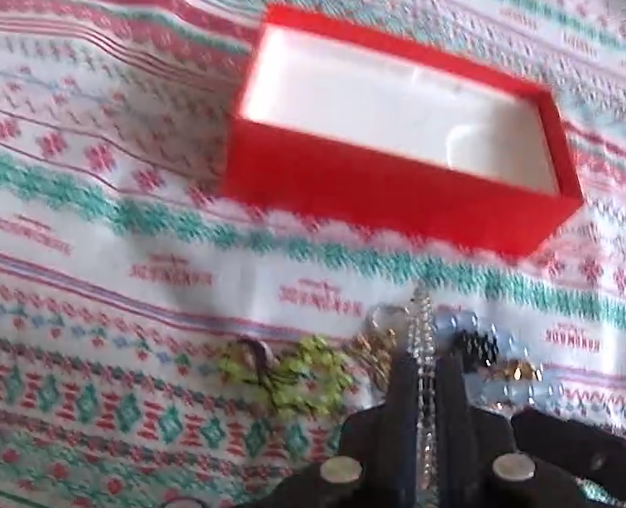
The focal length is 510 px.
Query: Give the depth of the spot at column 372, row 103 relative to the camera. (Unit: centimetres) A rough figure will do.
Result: 26 centimetres or so.
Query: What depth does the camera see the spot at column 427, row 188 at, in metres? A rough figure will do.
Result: About 0.23 metres.
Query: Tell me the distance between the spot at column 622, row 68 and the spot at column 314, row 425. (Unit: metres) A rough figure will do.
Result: The distance is about 0.44 metres.
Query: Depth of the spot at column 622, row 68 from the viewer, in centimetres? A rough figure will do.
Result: About 41 centimetres from the camera.
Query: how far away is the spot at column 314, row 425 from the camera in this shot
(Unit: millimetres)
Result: It's roughly 199 millimetres from the lens.
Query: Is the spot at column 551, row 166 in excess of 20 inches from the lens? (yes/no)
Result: no
